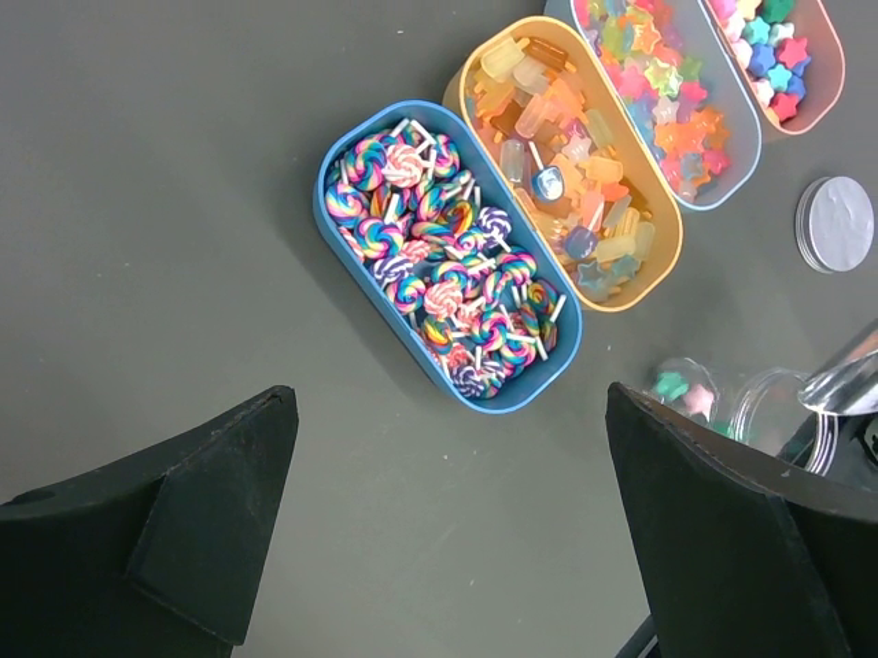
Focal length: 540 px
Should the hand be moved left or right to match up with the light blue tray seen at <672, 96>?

right

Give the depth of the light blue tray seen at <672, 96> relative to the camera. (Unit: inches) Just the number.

15.6

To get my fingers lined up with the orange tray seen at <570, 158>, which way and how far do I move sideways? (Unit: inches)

right by 3.2

